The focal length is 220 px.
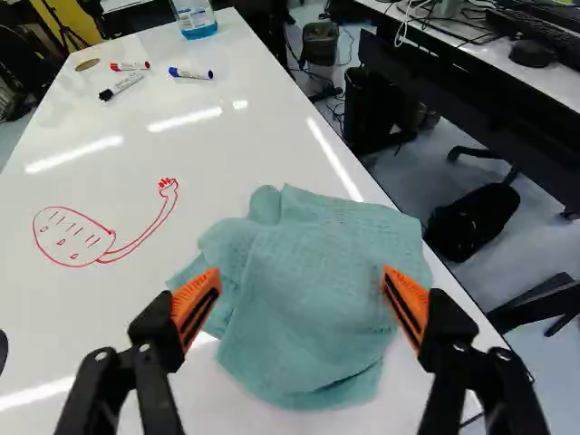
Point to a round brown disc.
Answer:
(87, 64)

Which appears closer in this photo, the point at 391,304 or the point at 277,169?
the point at 391,304

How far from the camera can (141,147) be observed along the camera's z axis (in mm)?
370

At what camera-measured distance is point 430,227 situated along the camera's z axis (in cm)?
101.6

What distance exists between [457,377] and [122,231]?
353 mm

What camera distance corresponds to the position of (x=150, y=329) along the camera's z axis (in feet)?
0.356

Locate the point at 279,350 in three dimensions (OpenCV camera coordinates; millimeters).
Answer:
(-16, 99, 172)

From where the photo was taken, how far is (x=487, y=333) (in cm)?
18.4

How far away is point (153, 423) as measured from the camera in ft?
0.252

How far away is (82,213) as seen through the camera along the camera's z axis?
0.297 metres

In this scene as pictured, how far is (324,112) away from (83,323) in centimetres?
188.6

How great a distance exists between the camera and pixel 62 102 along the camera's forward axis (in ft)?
1.606

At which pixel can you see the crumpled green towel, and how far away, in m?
[304,299], 0.165 m

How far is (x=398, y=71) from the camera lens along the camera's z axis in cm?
70.6

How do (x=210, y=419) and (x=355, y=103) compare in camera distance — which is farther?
(x=355, y=103)

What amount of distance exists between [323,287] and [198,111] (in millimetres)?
424

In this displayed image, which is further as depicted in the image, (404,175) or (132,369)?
(404,175)

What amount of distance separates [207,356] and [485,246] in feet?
4.256

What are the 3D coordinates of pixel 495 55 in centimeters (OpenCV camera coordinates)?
(41.6, -36.3, 44.5)
